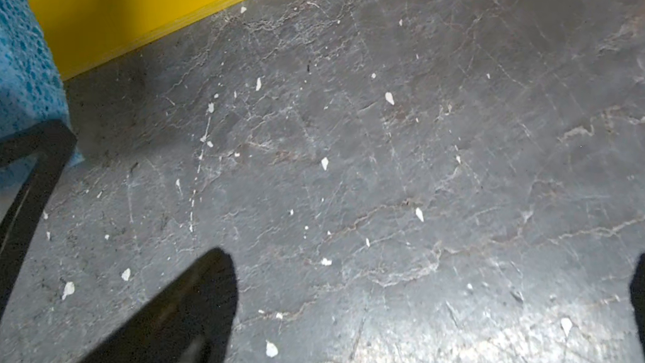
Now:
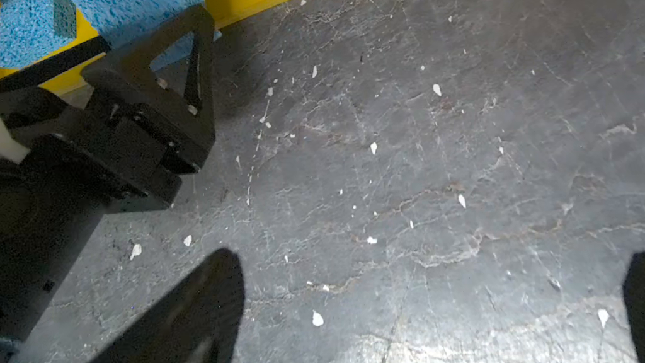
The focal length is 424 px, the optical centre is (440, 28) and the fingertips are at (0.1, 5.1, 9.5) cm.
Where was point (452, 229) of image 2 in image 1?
[410, 245]
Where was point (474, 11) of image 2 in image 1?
[426, 13]
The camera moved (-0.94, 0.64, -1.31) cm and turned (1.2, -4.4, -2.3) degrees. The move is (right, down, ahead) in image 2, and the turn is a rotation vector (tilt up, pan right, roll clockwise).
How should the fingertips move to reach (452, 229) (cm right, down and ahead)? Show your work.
Match in image 1: (410, 245)
Lens distortion: small
Corrected for the turn = (410, 245) rotated by (-1.2, 4.4, 2.3) degrees = (434, 255)
Disparity in y = 255 − 229 = 26 px
Pixels from centre = 255 − 28 = 227 px
Depth = (focal length × move down − pixels from centre × move ahead) / disparity = (424 × 0.64 − 227 × (-1.31)) / 26 = (271.36 − (-297.37)) / 26 = 568.73 / 26 = 21.9 cm
Right of the camera ≈ 0.6 cm
Down from the camera ≈ 9.7 cm
Offset = (right, down, depth) − fingertips = (0.6, 9.7, 21.9) − (0.1, 5.1, 9.5) = (0.5, 4.6, 12.4) cm
Between the fingers? no
